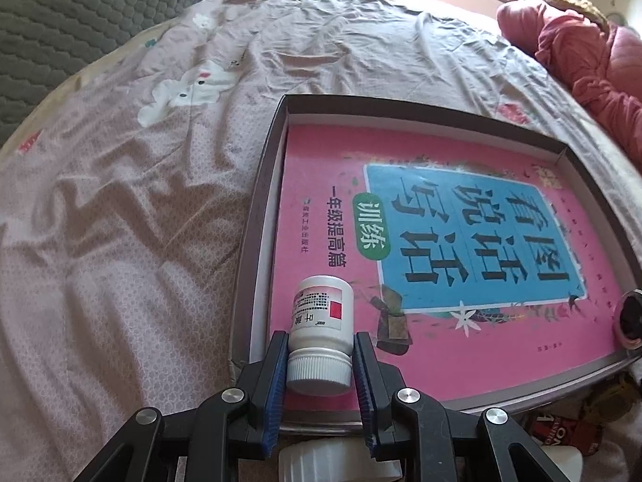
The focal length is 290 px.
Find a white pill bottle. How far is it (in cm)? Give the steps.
Location: (321, 338)
Opposite edges: (290, 334), (353, 337)
Apparent span = sqrt((353 - 290)^2 + (337 - 334)^2) = 63 px
Physical span ≈ 2.4 cm
Distance from the camera = focal length * physical span / apparent span = 290 * 2.4 / 63 = 11.0 cm
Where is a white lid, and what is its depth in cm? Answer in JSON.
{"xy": [321, 372], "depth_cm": 9.5}
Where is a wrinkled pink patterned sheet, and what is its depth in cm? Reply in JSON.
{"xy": [96, 240], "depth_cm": 16.1}
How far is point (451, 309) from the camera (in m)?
0.145
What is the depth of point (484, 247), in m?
0.167
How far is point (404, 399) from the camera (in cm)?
7.3
